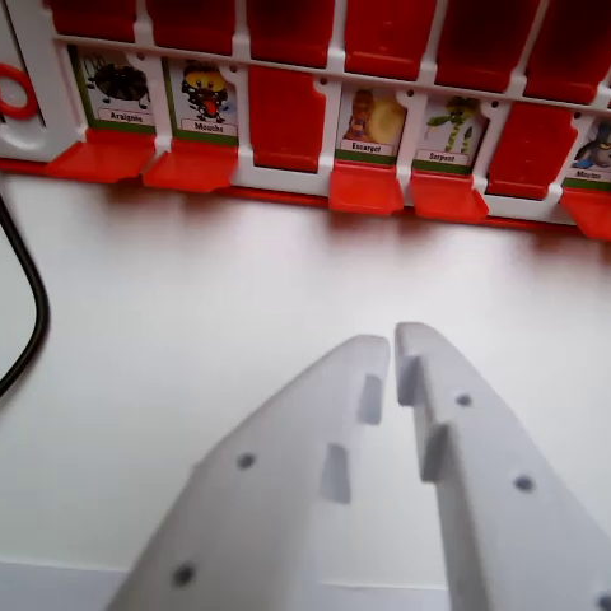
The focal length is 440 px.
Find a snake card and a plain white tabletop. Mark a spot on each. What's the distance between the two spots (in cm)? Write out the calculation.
Snake card: pixel (449, 133), depth: about 17.3 cm
Plain white tabletop: pixel (189, 344), depth: about 18.8 cm
Offset in the image plane: about 13.7 cm
Depth offset = 18.8 - 17.3 = 1.5 cm
Straight-line distance = sqrt(offset in the image plane^2 + depth offset^2) = sqrt(13.7^2 + 1.5^2) = 13.8 cm
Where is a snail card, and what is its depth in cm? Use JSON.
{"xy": [371, 122], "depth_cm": 17.0}
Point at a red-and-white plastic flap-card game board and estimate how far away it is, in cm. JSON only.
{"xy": [317, 178], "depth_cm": 17.8}
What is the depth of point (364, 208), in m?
0.156
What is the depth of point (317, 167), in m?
0.174
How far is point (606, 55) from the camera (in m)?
0.146
